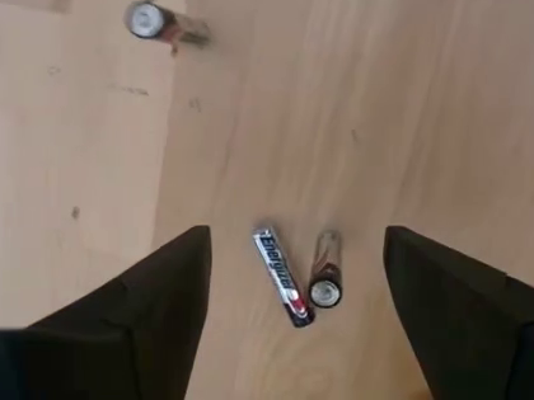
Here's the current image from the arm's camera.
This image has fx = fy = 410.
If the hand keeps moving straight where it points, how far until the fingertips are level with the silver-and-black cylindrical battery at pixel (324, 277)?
6mm
